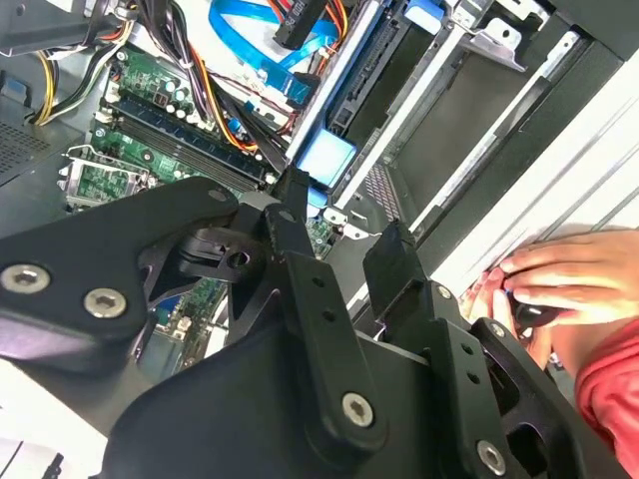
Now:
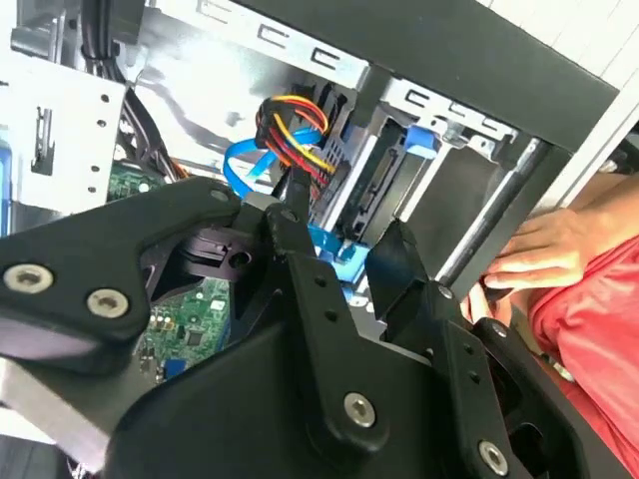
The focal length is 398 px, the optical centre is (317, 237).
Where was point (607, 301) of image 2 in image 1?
out of view
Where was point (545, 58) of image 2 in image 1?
out of view
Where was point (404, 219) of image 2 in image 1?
[399, 119]
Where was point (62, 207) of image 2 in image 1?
out of view
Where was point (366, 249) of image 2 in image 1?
[349, 147]
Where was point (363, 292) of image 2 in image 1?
[343, 209]
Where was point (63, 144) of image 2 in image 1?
out of view
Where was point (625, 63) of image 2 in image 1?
out of view
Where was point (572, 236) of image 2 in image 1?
[638, 265]
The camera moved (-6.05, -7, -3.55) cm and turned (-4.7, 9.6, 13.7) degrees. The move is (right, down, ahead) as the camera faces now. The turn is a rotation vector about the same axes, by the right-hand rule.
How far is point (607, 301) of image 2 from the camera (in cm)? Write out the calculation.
Same point in image 1: out of view, so can't triangulate
Depth ≈ 63.5 cm
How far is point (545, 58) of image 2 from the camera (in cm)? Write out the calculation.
Same point in image 1: out of view, so can't triangulate
Depth ≈ 17.8 cm
